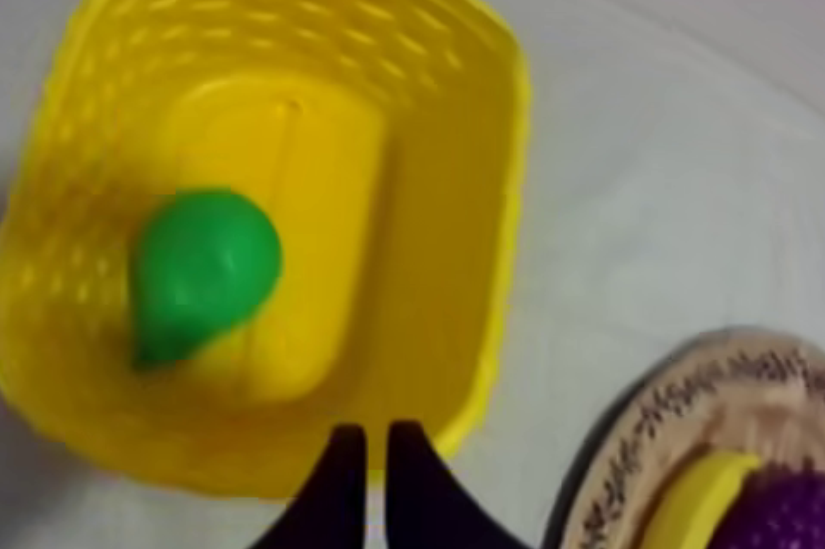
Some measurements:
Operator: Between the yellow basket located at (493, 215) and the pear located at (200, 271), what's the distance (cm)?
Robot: Going straight from the yellow basket located at (493, 215) to the pear located at (200, 271) covers 12.6 cm.
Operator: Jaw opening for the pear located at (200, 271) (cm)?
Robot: The true width of the pear located at (200, 271) is 7.0 cm.
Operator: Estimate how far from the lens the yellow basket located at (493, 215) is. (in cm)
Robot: The z-distance from the camera to the yellow basket located at (493, 215) is 26.4 cm.
